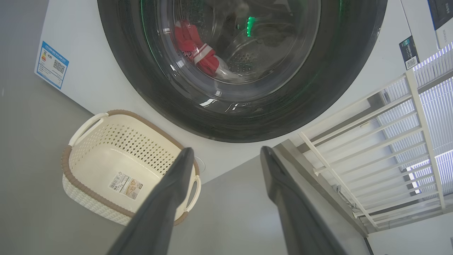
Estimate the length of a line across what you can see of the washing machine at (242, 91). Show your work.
Real size ≈ 79.8 cm
Opposite edges: (61, 91), (374, 91)
Size in pixels = 374 - 61 = 313 px
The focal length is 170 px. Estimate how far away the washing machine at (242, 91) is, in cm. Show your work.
Depth = focal length * real size / size in pixels = 170 * 79.8 / 313 = 43.3 cm
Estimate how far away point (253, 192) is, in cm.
95.8
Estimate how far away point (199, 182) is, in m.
0.489
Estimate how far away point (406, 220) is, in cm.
207.7
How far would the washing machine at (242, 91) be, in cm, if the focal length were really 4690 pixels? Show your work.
Depth = focal length * real size / size in pixels = 4690 * 79.8 / 313 = 1195.7 cm
